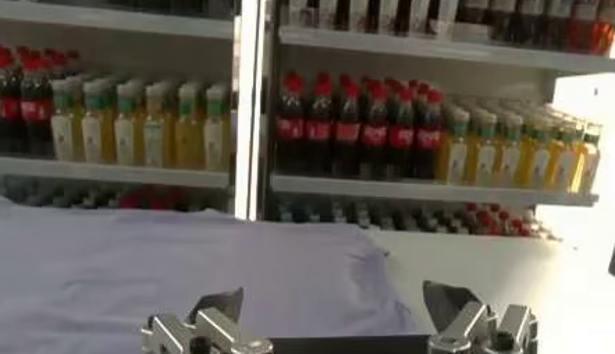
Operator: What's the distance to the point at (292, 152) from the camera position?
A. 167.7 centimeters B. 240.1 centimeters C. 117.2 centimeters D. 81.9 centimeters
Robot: C
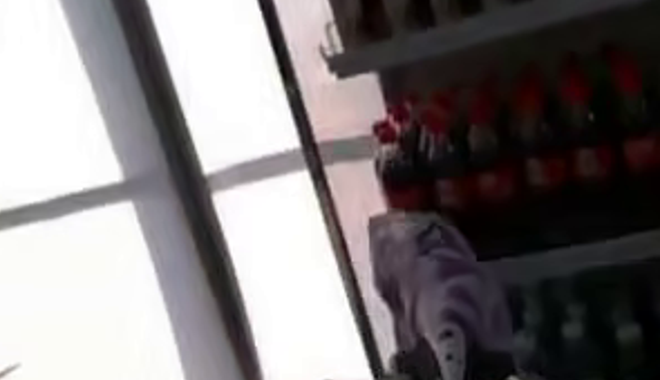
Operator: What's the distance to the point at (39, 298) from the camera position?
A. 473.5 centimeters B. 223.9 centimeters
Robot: B
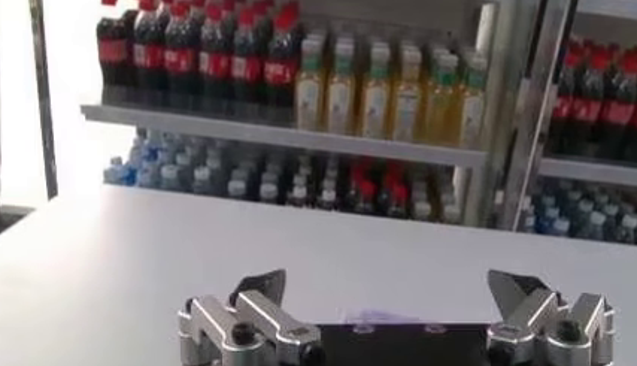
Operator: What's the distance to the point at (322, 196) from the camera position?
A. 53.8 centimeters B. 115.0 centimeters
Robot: B
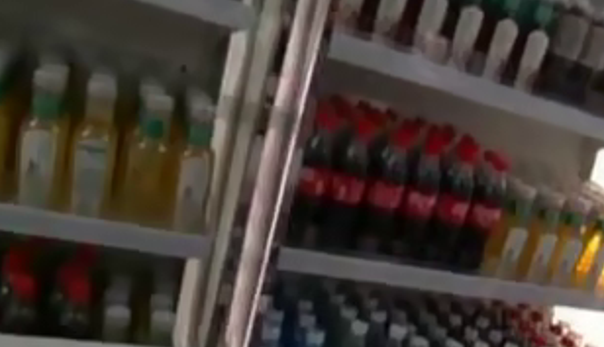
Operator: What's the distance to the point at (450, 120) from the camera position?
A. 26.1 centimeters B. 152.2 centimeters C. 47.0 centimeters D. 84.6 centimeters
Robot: B
